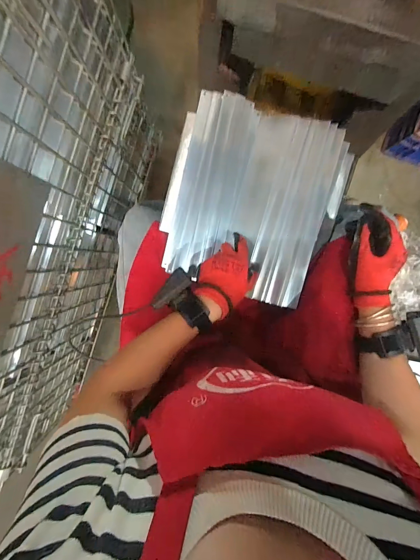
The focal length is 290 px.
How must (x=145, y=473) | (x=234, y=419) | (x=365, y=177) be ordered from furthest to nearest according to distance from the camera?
(x=365, y=177) > (x=234, y=419) > (x=145, y=473)

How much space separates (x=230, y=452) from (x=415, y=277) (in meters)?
1.140

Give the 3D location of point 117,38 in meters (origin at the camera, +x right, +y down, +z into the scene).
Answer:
(-0.165, -0.434, 0.523)

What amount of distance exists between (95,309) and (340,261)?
2.362 ft

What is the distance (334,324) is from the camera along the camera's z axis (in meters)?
0.468

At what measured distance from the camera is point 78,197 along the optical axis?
59.8 cm

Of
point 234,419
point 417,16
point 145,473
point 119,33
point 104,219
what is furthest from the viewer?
point 104,219

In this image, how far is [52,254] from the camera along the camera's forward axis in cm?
56.2

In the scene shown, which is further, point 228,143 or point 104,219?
point 104,219

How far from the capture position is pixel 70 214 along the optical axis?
1.908 feet

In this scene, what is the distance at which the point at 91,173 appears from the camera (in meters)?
0.598

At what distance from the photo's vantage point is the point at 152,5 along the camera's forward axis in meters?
1.102

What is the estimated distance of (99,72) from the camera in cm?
50.6

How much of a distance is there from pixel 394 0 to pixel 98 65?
1.485ft

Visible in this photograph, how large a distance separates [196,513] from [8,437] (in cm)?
63.6

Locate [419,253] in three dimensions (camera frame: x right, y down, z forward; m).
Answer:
(0.776, -0.098, 1.080)

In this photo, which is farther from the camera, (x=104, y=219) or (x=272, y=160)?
(x=104, y=219)

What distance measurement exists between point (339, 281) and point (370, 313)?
7.0cm

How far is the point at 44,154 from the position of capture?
1.445 ft

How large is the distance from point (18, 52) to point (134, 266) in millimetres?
334

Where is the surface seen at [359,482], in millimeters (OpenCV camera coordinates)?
(115, 155, 223)

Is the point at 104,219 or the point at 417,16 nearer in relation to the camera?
the point at 417,16

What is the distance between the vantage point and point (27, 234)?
0.453m
